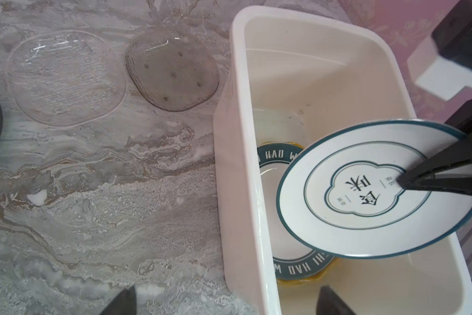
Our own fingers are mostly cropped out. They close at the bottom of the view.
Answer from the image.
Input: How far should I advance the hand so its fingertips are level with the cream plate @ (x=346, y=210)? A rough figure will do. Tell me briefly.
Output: Estimated 0.15 m.
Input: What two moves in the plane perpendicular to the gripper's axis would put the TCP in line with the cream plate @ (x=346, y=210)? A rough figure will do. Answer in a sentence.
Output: Go 0.12 m to the right and 0.08 m down.
